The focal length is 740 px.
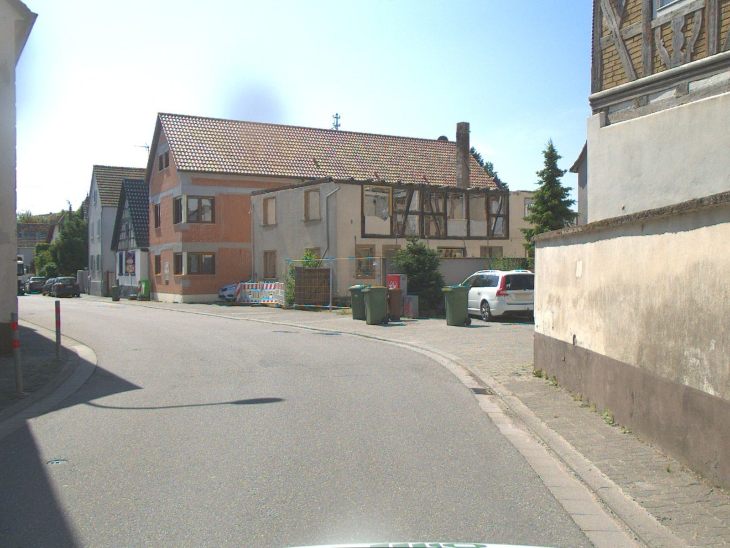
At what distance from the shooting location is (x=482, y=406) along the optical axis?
851 cm

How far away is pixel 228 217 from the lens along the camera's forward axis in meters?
42.1

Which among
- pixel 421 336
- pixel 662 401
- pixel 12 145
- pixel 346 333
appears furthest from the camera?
pixel 346 333

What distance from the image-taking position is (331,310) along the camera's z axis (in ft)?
94.6

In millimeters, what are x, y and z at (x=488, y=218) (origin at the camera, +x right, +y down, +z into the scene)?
(6202, -2644, 36897)

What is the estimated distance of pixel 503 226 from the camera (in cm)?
3771

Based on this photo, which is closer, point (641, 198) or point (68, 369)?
point (641, 198)

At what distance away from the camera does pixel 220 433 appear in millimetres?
7092

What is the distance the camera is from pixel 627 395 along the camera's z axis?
23.0 feet

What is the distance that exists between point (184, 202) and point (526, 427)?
35844 mm

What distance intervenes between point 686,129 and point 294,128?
4044 centimetres

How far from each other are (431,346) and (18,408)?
344 inches

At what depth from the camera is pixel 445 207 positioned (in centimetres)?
3904

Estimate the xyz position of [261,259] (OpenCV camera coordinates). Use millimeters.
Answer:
(-5269, -689, 37686)

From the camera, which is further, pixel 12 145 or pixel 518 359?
pixel 12 145

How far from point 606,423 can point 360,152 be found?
138ft

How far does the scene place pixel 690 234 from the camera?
5702mm

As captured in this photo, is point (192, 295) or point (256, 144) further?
point (256, 144)

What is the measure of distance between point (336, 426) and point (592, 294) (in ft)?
10.5

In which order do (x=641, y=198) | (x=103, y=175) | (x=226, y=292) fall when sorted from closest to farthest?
(x=641, y=198) → (x=226, y=292) → (x=103, y=175)

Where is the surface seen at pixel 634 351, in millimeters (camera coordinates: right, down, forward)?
(2544, 701, 6872)

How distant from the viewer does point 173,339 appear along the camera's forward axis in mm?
17103

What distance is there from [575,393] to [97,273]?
187ft
